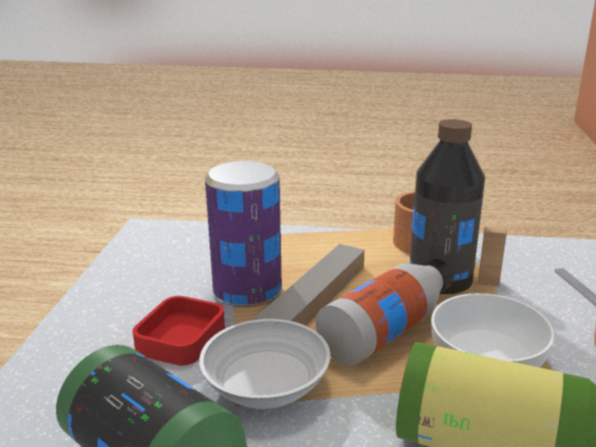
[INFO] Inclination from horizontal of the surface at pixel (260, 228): 90°
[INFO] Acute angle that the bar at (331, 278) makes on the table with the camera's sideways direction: 60°
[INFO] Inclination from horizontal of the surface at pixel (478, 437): 86°
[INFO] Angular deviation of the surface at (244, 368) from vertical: 90°
